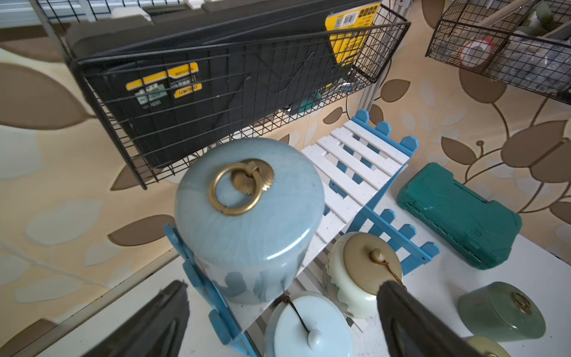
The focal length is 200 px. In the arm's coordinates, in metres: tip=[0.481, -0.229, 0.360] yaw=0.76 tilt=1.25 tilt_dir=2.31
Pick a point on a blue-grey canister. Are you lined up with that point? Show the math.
Blue-grey canister: at (247, 222)
Where the gripper would land if it went straight down: (274, 348)
Offset right in the image ≈ -0.018 m
Offset up in the image ≈ 0.017 m
Image right, in the arm's axes = (cos(yaw), sin(yaw)) = (cos(0.76), sin(0.76)) = (0.725, 0.689)
Image up, in the arm's axes = (-sin(yaw), cos(yaw)) = (-0.689, 0.725)
Move = offset right · image right + offset up · image up = -0.018 · (0.725, 0.689) + 0.017 · (-0.689, 0.725) = (-0.025, 0.000) m
Target = tip + move = (0.481, -0.229) + (-0.025, 0.000) = (0.456, -0.229) m
Distance to move = √((-0.025)² + 0.000²) = 0.025 m
Lined up (within 0.02 m)? 0.025 ≥ 0.02, so no
